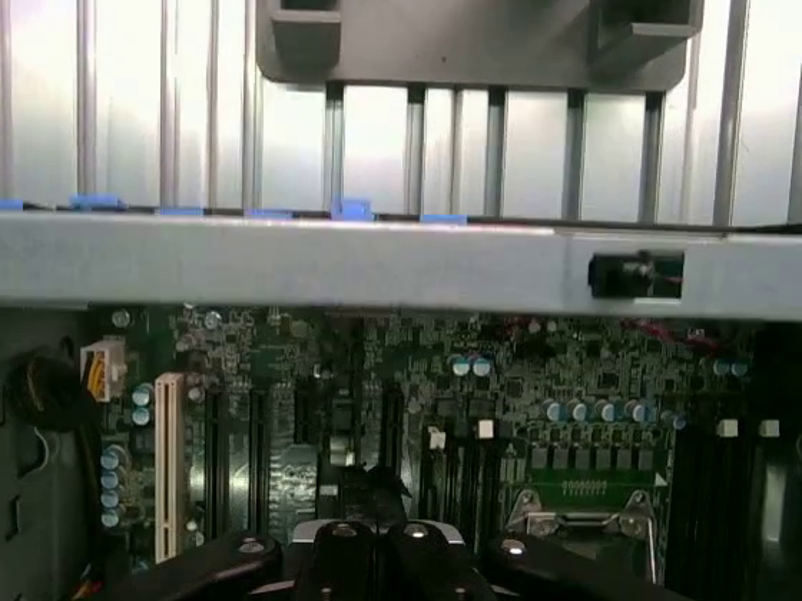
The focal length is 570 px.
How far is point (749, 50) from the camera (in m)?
0.28
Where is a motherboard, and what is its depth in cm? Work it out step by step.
Location: (526, 424)
Endpoints: (101, 434), (673, 447)
Apparent size = √((673 − 101)² + (447 − 434)²) = 572 px
True size ≈ 27.4 cm
Depth = focal length × true size / apparent size = 570 × 27.4 / 572 = 27.3 cm
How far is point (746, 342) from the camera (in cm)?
27.0
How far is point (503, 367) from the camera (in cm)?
26.7
